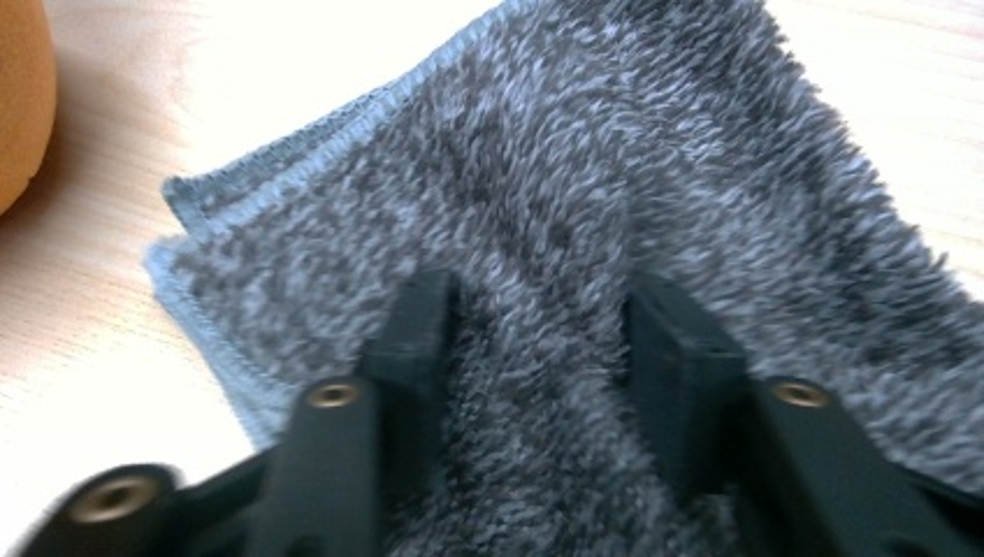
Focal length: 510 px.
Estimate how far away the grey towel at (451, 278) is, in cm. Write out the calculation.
Real span ≈ 14.5 cm
Endpoints: (152, 278), (952, 278)
Span in pixels = 952 - 152 = 800 px
Distance from the camera = focal length · real span / span in pixels = 510 · 14.5 / 800 = 9.2 cm
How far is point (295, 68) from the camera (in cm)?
14.5
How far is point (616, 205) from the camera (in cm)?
9.1
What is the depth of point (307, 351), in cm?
9.1
